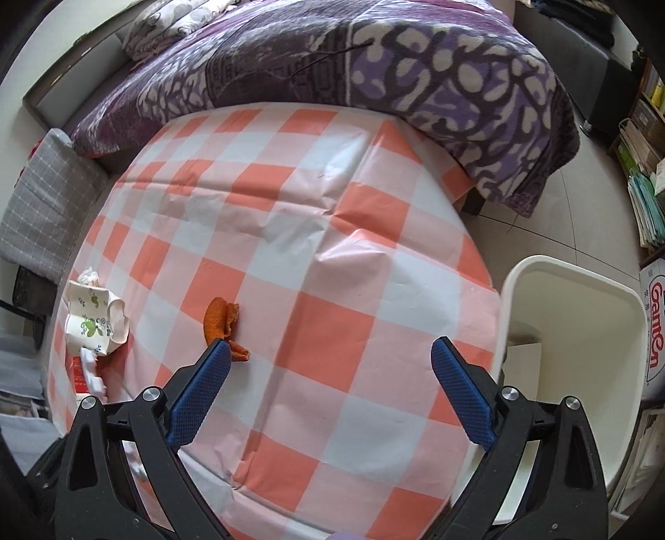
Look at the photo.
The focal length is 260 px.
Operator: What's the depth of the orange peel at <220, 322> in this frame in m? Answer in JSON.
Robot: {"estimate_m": 0.178}
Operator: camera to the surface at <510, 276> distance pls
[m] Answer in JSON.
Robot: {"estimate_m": 0.164}
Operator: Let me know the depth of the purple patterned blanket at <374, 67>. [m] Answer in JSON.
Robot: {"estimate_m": 0.244}
